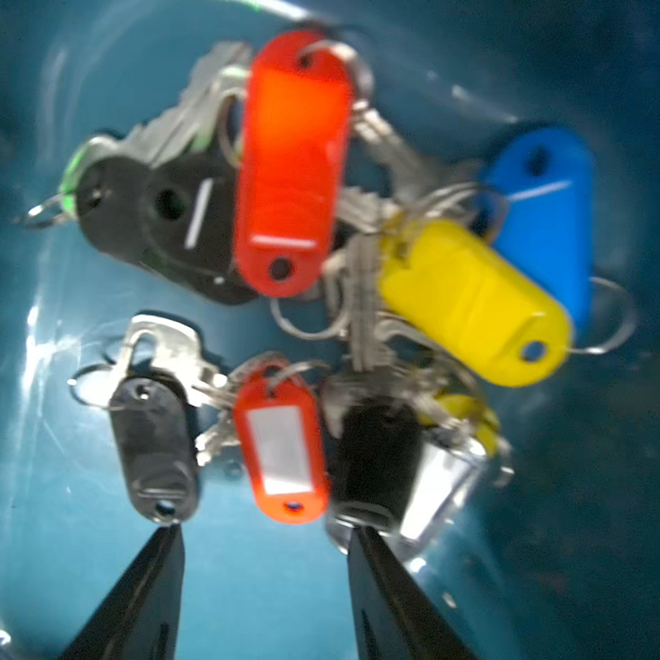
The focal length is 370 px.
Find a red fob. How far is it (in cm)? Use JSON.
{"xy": [301, 88], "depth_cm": 6.5}
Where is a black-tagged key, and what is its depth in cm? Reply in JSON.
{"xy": [150, 422], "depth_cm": 9.7}
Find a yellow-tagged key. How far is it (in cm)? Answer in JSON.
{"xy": [458, 292], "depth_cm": 8.0}
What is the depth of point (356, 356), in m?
0.096
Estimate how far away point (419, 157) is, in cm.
8.0
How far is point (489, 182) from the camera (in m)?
0.079
